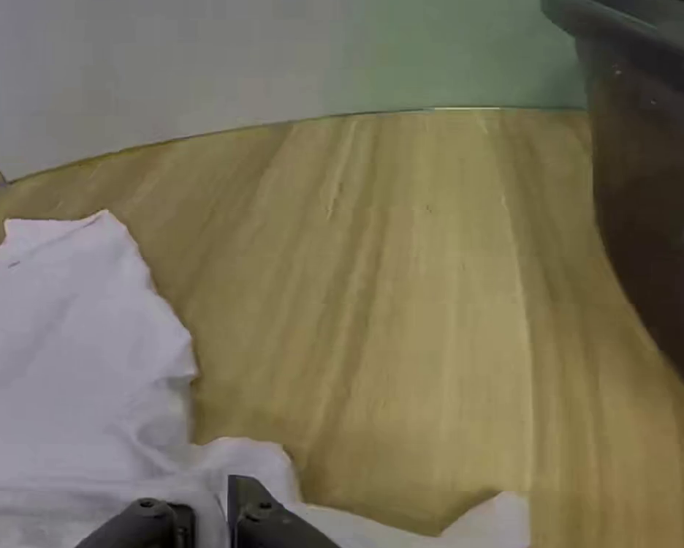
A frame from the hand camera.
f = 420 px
How far away from the viewer does the spot at pixel (280,526) sit, in mm? 76
Give me the depth of the spot at pixel (241,77). Measure in mm. 444
Along the optical axis, what's the offset from the spot at pixel (370,440) to the spot at pixel (176,222), in mm? 163
Checking: how far is the spot at pixel (492,342) from my camera right now, in mm? 214
i need the depth for the spot at pixel (375,29)
Measure in mm. 388
Please report the distance between the lens and the spot at pixel (252,179). Measure in mm. 376
What's the spatial distance between the spot at pixel (370,440) and the spot at pixel (280,526), in mm? 113
